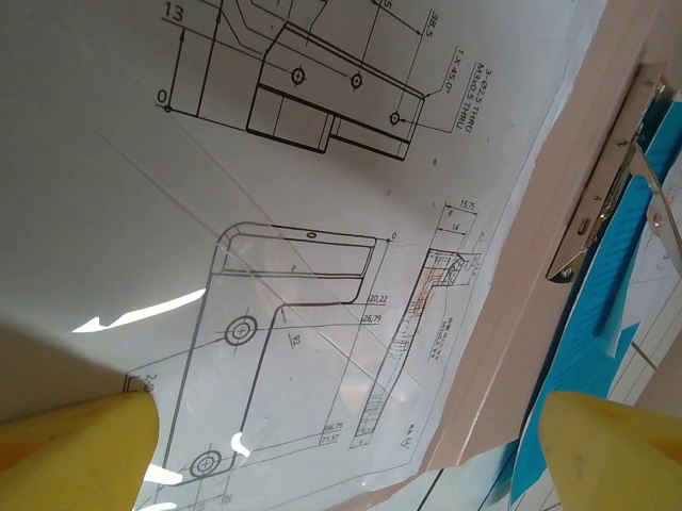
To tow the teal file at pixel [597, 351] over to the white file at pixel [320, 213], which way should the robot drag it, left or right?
left

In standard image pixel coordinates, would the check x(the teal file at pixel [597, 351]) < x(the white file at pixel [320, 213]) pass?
no

